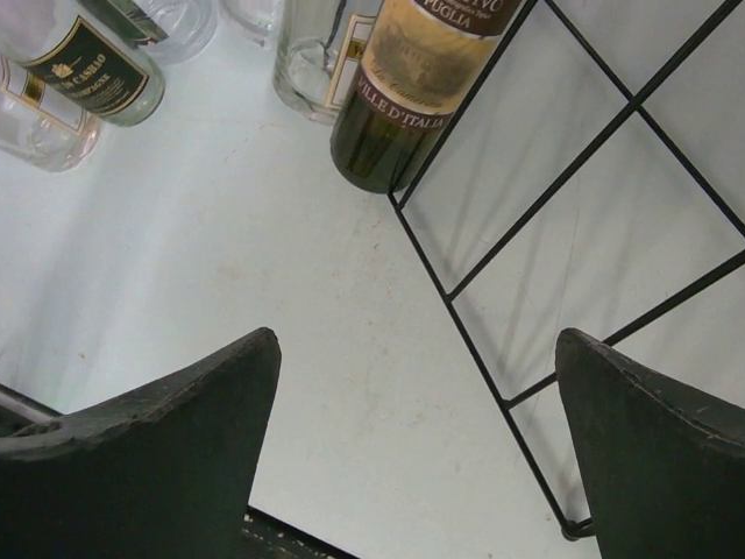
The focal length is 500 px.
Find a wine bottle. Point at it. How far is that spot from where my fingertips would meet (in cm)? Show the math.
Where the fingertips would meet: pixel (414, 340), depth ~ 14.9 cm
Wine bottle: pixel (435, 35), depth ~ 27.8 cm
Ahead = object depth - fingertip depth = 27.8 - 14.9 = 12.9 cm
Right of the fingertips ~ 1.1 cm
Down from the fingertips ~ -15.4 cm
Straight-line distance = sqrt(ahead**2 + right**2 + down**2) = sqrt(12.9**2 + 1.1**2 + (-15.4)**2) = 20.1 cm
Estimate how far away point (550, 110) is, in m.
0.399
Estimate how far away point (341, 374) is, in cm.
38.4
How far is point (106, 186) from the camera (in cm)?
50.6
